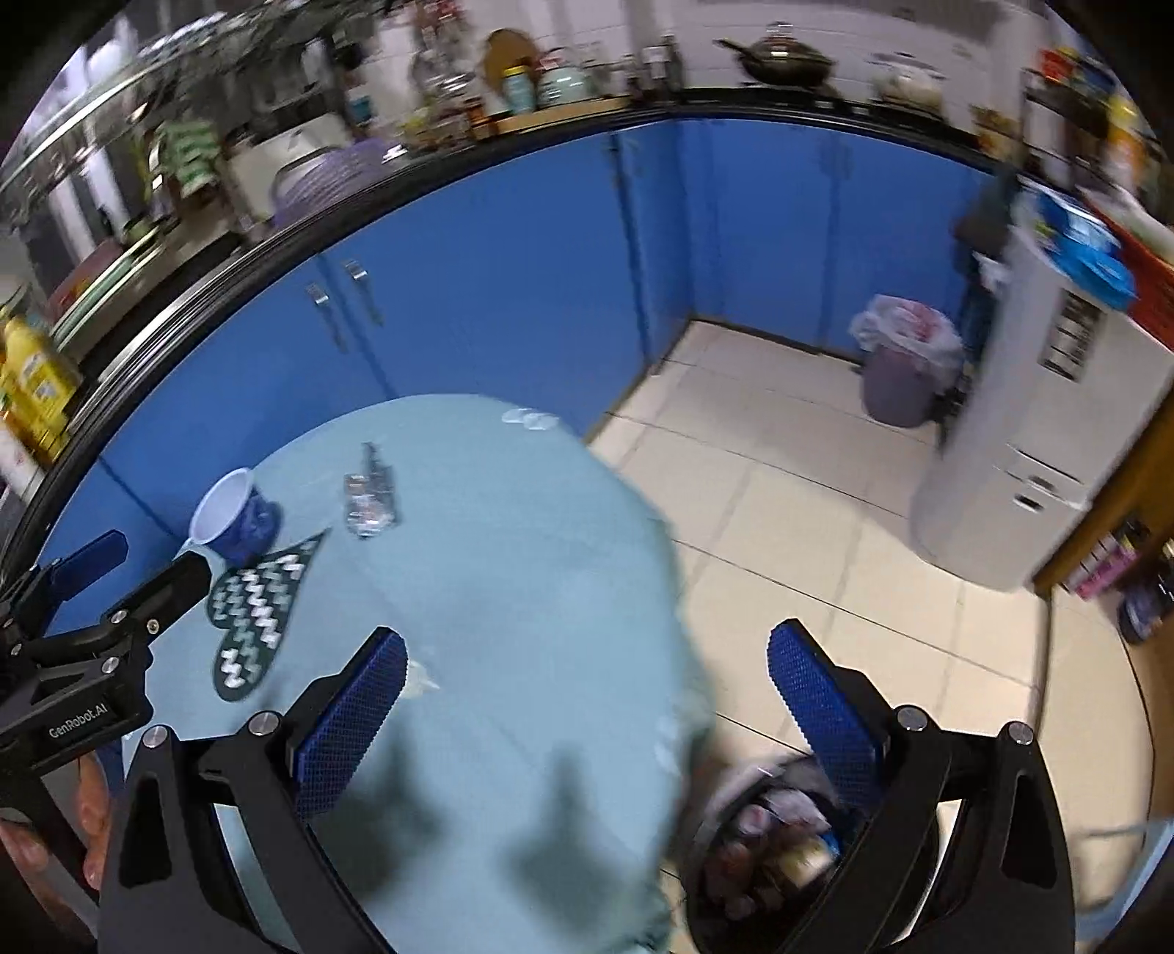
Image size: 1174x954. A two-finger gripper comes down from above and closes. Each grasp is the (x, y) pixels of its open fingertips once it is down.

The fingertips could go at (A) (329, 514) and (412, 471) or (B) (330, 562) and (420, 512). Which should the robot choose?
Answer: A

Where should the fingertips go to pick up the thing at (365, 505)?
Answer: [[338, 501], [401, 470]]

